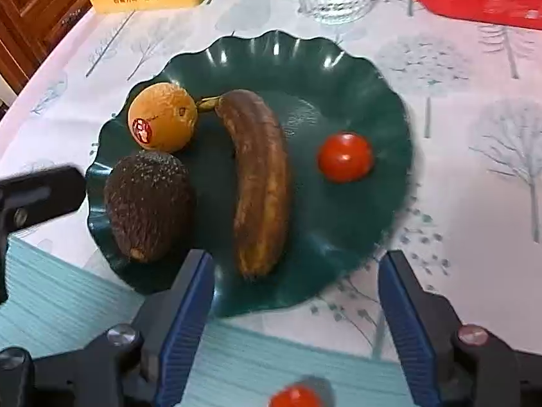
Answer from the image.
Ignoring how they appear in the image, which is smaller: the tomato at (345, 156) or the rough dark fruit at (149, 194)?
a: the rough dark fruit
b: the tomato
b
Up or down in the image: which way must the brown banana at (253, 127) move to reach the rough dark fruit at (149, 194)?
a: up
b: down
b
Getting the tomato at (345, 156) to the rough dark fruit at (149, 194) means moving it which way on screen, right or left?
a: left
b: right
a
Would a person carrying the brown banana at (253, 127) over to the rough dark fruit at (149, 194) have to move it toward the right or the left side of the photo?
a: left
b: right
a
